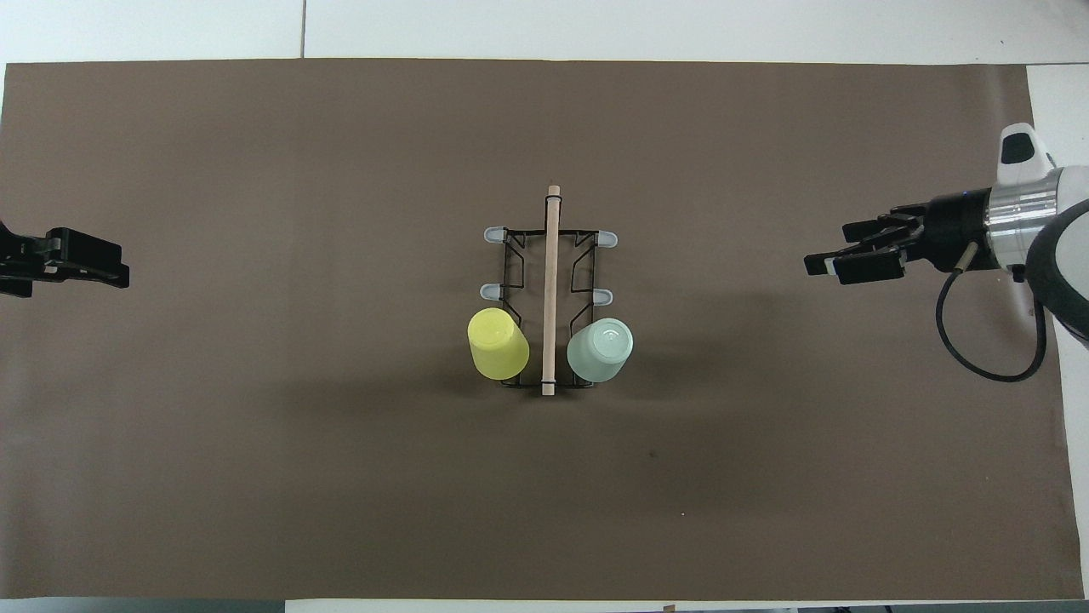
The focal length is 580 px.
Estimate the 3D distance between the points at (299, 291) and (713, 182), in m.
0.64
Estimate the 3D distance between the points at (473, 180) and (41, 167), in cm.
65.7
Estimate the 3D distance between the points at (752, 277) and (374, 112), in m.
0.62
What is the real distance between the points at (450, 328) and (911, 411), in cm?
67.9
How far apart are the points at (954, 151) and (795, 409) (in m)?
0.47
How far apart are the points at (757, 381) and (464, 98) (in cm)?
61.0
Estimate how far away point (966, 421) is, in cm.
84.1
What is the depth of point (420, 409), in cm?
84.1
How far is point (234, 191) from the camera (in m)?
0.88
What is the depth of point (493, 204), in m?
0.88
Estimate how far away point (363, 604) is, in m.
0.81
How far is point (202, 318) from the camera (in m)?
0.85
